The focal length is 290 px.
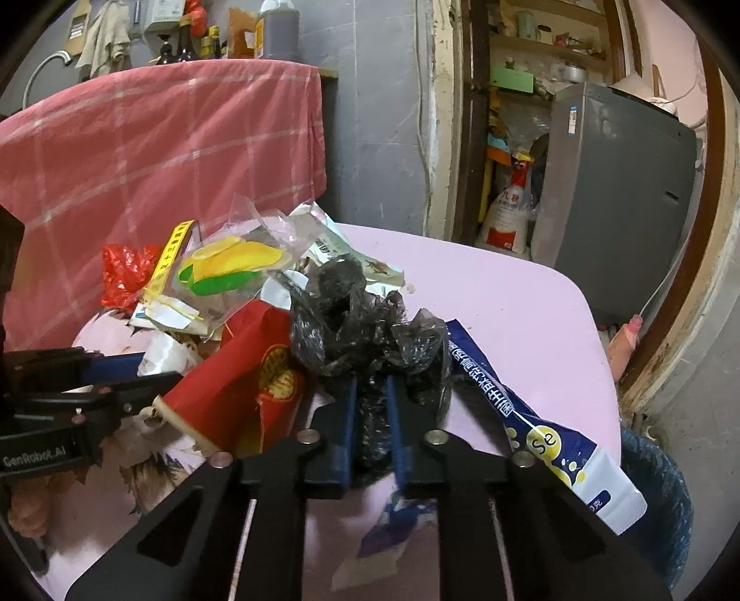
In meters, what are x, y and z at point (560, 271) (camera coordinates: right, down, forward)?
(0.664, -0.126, 0.810)

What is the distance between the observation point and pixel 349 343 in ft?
0.35

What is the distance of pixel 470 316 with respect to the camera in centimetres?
19.7

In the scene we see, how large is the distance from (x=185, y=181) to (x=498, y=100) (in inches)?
60.02

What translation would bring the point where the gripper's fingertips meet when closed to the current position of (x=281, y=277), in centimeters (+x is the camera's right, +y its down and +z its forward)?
(-4.5, -5.3, 1.3)

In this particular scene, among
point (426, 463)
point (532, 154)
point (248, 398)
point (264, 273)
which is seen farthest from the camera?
point (532, 154)

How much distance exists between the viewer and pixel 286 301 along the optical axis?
130mm

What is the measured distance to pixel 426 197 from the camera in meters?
0.55

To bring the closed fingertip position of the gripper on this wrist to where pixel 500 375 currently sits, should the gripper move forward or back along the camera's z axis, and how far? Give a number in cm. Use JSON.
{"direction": "forward", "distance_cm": 2.2}

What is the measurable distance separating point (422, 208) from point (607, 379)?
50.7 centimetres

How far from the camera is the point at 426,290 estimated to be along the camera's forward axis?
0.736ft

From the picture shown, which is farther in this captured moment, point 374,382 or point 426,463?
point 374,382

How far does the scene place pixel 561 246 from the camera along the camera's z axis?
76.3 centimetres

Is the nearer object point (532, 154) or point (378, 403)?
point (378, 403)

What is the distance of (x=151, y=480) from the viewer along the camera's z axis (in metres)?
0.09

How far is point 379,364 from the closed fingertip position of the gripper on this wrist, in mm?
24

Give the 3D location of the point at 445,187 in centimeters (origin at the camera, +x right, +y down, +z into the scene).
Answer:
(16.0, -24.6, 53.1)

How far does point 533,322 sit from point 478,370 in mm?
102

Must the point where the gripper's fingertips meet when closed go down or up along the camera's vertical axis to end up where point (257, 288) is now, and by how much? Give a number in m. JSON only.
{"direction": "up", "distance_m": 0.047}

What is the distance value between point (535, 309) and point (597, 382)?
82mm

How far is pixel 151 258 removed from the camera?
18.1cm

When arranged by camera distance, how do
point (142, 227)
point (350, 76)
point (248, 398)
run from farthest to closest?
point (350, 76), point (142, 227), point (248, 398)

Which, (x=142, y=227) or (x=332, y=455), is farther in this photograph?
(x=142, y=227)

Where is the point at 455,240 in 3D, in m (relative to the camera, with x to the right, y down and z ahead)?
(0.220, -0.169, 0.673)

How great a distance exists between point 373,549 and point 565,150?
110.8 cm

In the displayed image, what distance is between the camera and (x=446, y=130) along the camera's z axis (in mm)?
458

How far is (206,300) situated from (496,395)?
0.15 m
